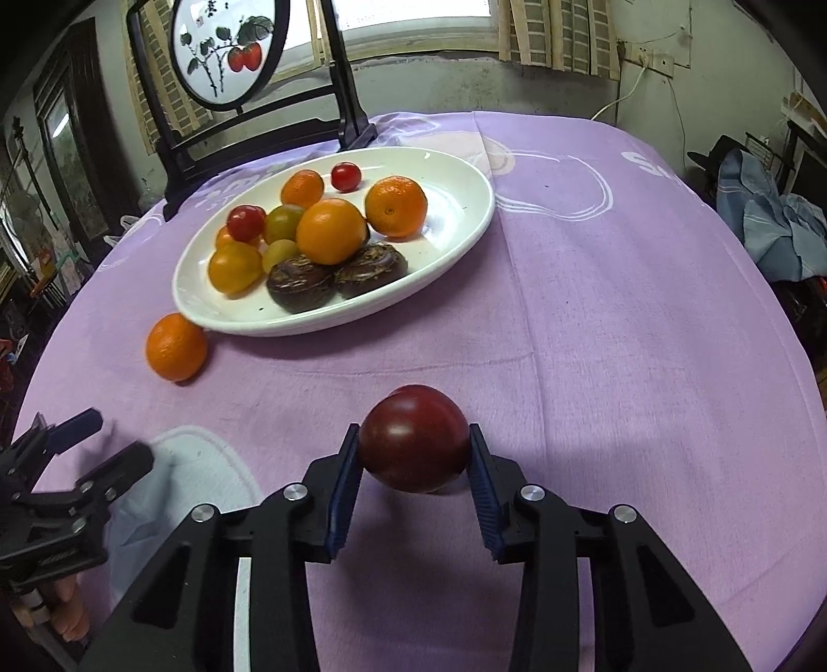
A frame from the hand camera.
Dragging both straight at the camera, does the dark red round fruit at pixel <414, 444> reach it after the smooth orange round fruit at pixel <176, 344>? no
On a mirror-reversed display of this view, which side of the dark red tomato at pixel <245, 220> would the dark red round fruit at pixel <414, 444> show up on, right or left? left
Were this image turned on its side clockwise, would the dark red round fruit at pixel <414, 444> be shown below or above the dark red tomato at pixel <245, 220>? below
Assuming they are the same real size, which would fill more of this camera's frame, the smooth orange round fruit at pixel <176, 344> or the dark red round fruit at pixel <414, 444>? the dark red round fruit
